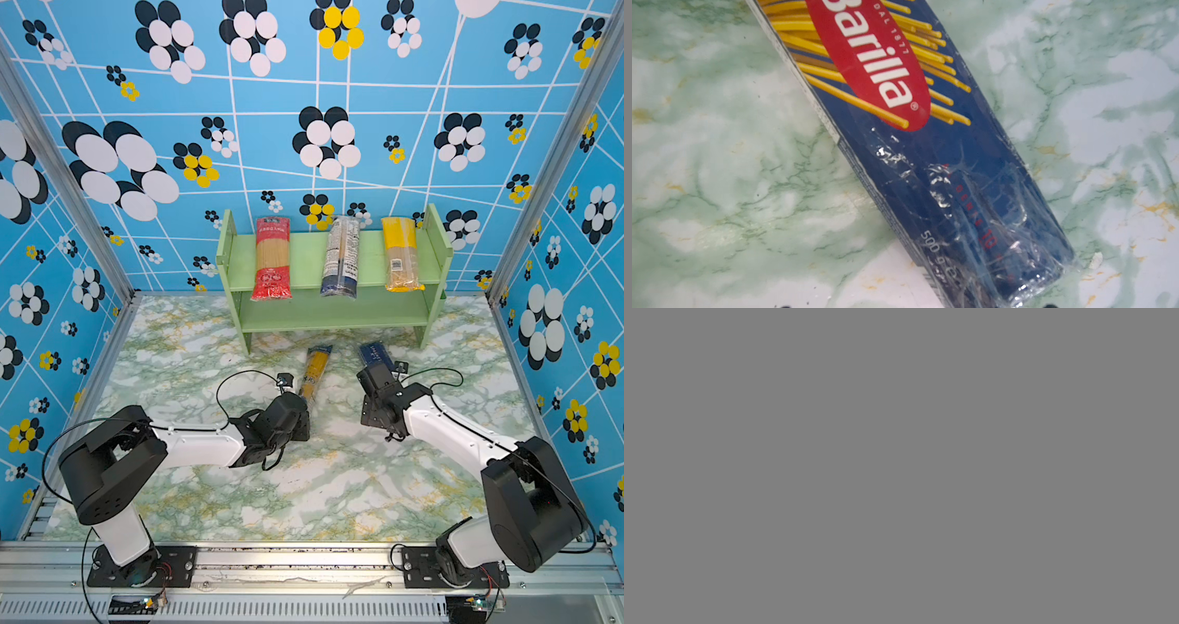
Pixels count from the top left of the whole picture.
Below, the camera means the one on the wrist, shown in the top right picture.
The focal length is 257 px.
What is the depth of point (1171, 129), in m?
0.17
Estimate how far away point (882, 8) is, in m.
0.12
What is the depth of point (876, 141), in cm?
11.0
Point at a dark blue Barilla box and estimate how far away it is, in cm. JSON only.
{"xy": [887, 108], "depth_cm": 10.9}
